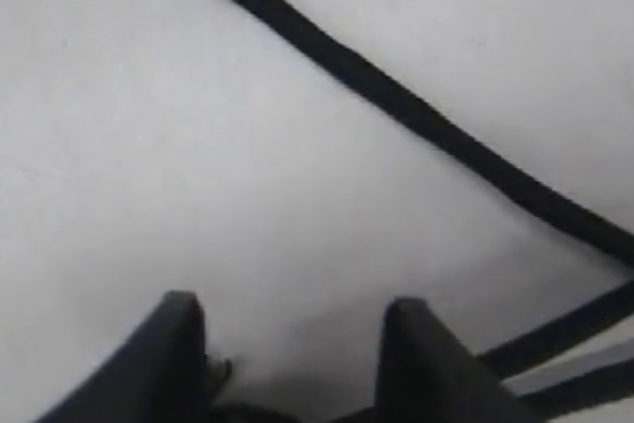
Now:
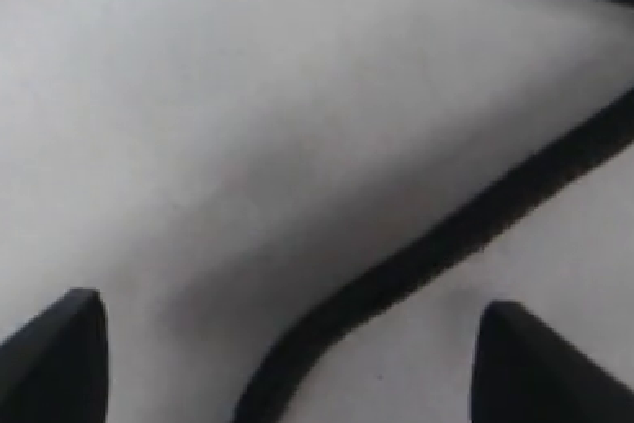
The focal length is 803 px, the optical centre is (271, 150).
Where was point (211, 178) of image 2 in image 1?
[243, 292]
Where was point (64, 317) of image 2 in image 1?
on the gripper
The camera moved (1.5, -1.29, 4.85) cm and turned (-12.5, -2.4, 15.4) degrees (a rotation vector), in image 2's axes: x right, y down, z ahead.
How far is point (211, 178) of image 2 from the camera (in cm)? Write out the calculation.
Match in image 1: (243, 292)
Lens distortion: small
Without the rotation = (243, 292) rotated by (12.5, 2.4, -15.4) degrees = (291, 115)
Shift in x = 291 − 211 = 80 px
Pixels from centre = 291 − 271 = 20 px
Depth = (focal length × move right − pixels from centre × move ahead) / shift = (803 × 1.5 − 20 × 4.85) / 80 = (1204.5 − 97) / 80 = 1107.5 / 80 = 13.8 cm
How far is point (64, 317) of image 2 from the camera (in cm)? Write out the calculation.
Match in image 1: it moves with the camera, so can't triangulate
Depth ≈ 10.4 cm
